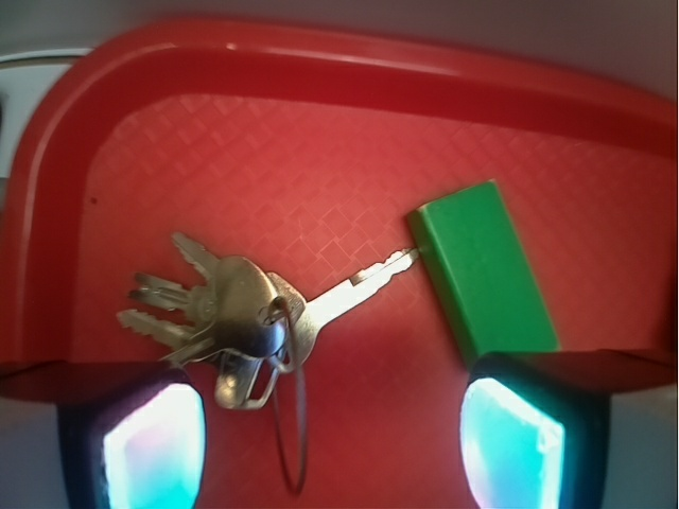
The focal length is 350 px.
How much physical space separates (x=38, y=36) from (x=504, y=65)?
0.550ft

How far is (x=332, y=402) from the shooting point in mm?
118

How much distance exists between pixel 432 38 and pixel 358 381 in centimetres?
12.4

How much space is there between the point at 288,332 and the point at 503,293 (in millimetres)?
69

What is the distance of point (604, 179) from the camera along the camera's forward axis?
0.429ft

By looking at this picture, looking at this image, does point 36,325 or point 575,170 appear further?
point 575,170

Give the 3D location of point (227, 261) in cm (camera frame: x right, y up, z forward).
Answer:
(-3.0, -0.1, 11.1)

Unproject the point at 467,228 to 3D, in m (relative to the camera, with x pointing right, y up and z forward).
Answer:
(0.045, 0.010, 0.109)

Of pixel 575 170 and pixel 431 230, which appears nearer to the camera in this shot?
pixel 431 230

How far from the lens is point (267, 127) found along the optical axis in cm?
11.9

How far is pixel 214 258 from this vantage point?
0.113 metres

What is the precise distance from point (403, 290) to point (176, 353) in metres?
0.078

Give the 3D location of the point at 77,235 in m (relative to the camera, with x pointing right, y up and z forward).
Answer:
(-0.081, 0.008, 0.112)

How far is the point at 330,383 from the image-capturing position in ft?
0.386

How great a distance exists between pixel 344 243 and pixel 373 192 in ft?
0.068

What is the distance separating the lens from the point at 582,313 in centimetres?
12.8

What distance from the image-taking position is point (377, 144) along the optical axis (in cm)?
12.3

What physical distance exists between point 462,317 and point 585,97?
0.094 m

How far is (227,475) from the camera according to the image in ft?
0.374

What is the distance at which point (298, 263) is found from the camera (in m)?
0.118

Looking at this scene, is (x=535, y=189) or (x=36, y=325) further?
(x=535, y=189)
